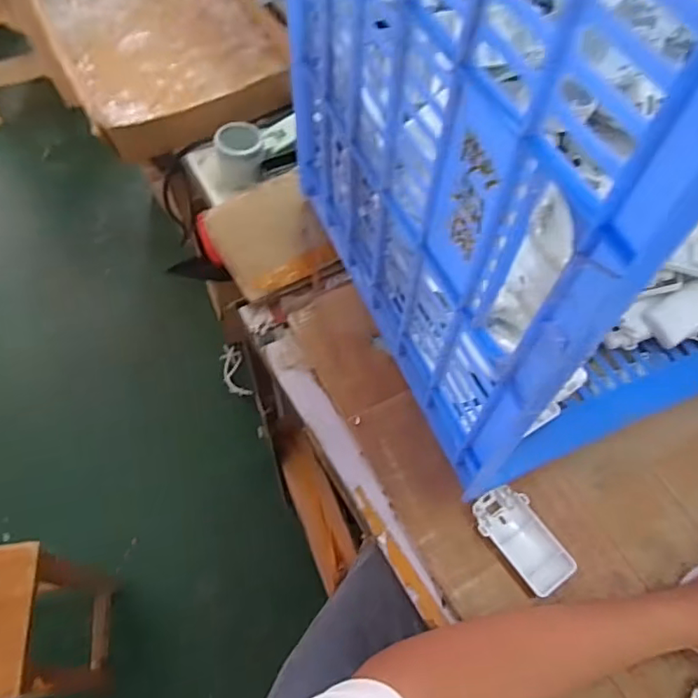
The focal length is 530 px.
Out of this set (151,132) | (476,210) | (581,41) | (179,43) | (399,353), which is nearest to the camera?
(581,41)

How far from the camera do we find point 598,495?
1.576 feet

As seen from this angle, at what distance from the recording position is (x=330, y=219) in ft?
1.926

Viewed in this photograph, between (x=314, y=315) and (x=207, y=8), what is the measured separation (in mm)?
592

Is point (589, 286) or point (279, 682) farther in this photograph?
point (279, 682)

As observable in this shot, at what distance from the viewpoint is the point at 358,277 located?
22.07 inches

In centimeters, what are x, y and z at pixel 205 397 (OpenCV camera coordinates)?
(-38.3, 13.3, 144.8)

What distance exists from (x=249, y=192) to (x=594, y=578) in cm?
54.8

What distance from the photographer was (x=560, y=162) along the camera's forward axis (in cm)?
24.9

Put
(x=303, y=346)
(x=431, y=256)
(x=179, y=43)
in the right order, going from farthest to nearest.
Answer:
1. (x=179, y=43)
2. (x=303, y=346)
3. (x=431, y=256)

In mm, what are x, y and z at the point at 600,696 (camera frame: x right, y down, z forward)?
(199, 275, 396)

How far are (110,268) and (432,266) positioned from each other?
131.1cm

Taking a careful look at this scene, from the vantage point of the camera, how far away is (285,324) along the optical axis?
581 mm

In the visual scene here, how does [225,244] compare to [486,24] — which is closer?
[486,24]

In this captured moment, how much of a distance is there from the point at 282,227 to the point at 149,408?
0.972 m

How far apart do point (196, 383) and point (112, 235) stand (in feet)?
1.538

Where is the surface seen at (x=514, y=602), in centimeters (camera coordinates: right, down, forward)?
(14.1, 21.7, 43.6)

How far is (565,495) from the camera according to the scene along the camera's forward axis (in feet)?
1.583

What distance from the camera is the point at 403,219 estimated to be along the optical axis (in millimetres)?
418

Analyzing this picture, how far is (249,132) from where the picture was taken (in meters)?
0.675

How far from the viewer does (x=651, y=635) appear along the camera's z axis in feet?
1.328

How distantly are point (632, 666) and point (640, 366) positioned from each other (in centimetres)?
27.3

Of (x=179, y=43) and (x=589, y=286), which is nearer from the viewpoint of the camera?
(x=589, y=286)
